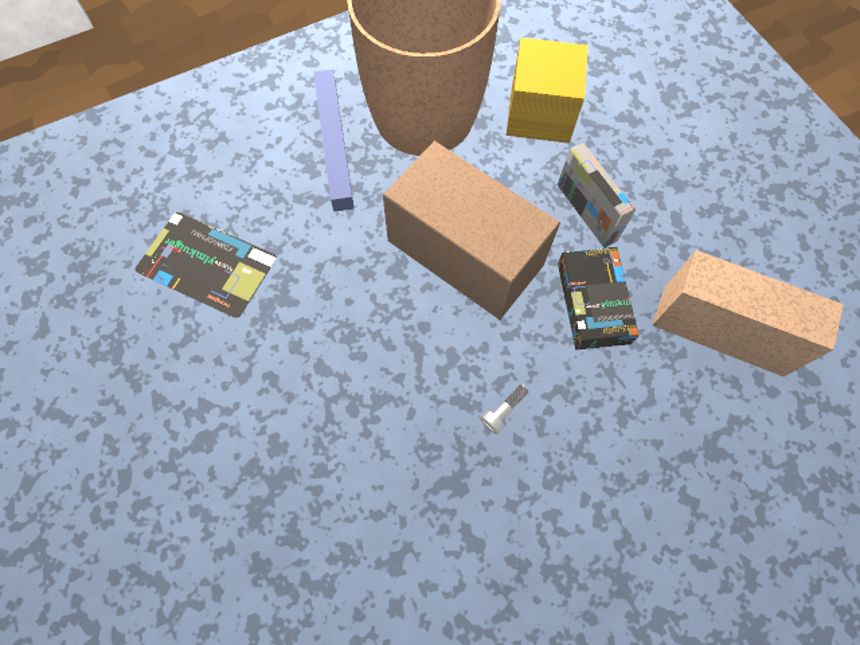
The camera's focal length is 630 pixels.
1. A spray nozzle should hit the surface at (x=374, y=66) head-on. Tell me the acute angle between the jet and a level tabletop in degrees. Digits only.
1
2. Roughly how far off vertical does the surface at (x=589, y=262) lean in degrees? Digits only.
90
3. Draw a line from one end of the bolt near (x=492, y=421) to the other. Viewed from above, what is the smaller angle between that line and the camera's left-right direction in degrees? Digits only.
46
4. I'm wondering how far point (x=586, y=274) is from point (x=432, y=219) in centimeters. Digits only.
11
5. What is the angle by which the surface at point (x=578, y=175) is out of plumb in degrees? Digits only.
0
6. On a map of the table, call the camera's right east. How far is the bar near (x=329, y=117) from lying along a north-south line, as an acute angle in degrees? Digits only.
11
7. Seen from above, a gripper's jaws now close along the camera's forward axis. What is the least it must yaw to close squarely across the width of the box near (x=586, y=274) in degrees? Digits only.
84
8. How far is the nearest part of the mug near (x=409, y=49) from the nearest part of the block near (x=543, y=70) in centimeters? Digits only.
2
